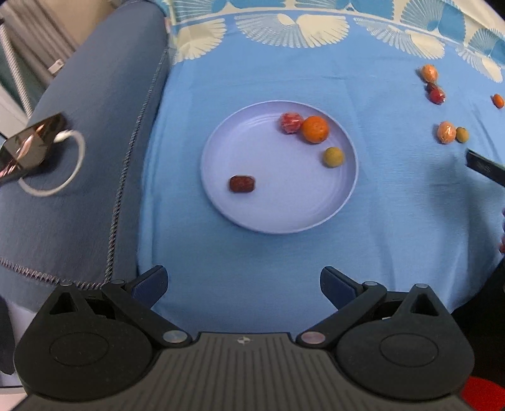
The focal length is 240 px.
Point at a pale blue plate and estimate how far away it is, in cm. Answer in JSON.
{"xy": [297, 193], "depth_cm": 28.6}
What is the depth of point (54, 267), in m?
0.174
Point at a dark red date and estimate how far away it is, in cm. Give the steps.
Position in the image: (239, 183)
Edge pixels: (229, 184), (254, 184)
Span in the image = 254 - 229 = 25 px
Actual span: about 3.2 cm
Distance = focal length * actual span / span in the image = 240 * 3.2 / 25 = 30.7 cm
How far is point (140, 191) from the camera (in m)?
0.315
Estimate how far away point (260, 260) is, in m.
0.267
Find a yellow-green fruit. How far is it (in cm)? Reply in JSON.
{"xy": [334, 157], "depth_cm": 27.7}
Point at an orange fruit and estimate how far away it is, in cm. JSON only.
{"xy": [314, 129], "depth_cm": 28.5}
